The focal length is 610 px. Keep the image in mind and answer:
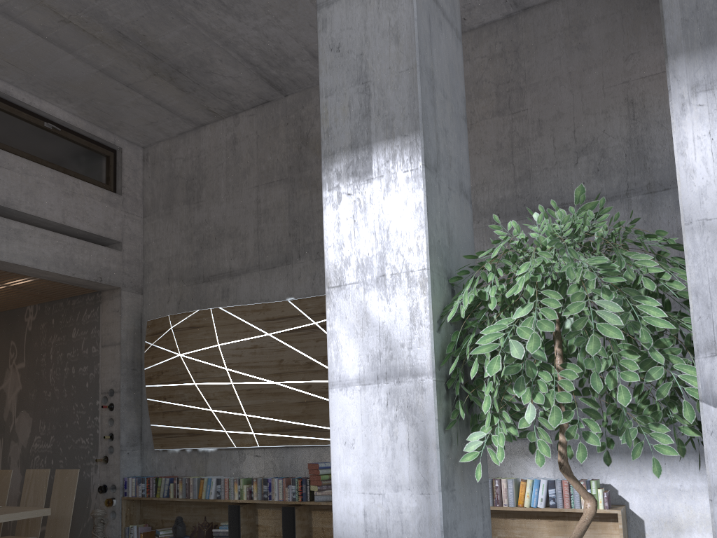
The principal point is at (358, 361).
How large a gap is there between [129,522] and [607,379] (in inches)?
258

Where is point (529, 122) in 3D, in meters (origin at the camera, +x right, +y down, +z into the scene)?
(1.50, -2.09, 5.39)

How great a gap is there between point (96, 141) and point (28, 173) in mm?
1172

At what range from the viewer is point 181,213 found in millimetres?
7376

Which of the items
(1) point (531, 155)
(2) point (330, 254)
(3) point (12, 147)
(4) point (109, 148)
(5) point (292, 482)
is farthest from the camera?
(4) point (109, 148)

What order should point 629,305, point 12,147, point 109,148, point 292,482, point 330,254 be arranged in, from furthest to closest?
point 109,148 → point 12,147 → point 292,482 → point 330,254 → point 629,305

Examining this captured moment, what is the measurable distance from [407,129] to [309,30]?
4250 mm

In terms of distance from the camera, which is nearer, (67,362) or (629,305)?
(629,305)

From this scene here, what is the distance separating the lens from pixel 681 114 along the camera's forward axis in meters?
1.68

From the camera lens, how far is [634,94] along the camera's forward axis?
4984 millimetres

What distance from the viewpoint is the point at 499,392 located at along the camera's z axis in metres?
2.10

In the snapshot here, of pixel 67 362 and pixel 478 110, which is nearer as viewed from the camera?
pixel 478 110

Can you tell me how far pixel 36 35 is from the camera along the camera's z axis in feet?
18.3

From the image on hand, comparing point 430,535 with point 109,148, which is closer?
point 430,535

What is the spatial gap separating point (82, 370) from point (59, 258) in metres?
1.52

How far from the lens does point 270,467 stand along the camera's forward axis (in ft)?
21.1

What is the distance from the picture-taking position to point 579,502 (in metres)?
4.67

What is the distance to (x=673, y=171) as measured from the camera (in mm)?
4794

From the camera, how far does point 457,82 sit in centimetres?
247

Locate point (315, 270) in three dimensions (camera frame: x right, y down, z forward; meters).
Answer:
(-0.45, -0.95, 6.36)

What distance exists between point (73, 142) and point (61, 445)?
142 inches

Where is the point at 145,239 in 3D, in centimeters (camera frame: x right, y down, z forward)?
(-264, -152, 764)

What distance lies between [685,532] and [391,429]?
358cm
